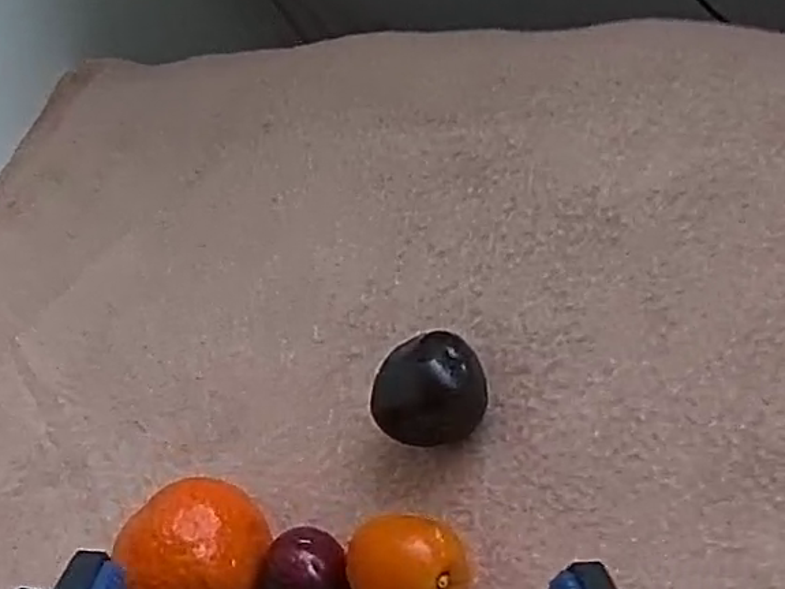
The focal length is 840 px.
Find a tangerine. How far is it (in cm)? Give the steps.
Position in the image: (190, 547)
Edge pixels: (115, 540), (263, 575)
Apparent span = sqrt((263 - 115)^2 + (575 - 540)^2) = 152 px
Actual span ≈ 3.6 cm
Depth = focal length * actual span / apparent span = 840 * 3.6 / 152 = 19.9 cm
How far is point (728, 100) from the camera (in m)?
0.202
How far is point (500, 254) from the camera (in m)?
0.216
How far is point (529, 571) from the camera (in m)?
0.175
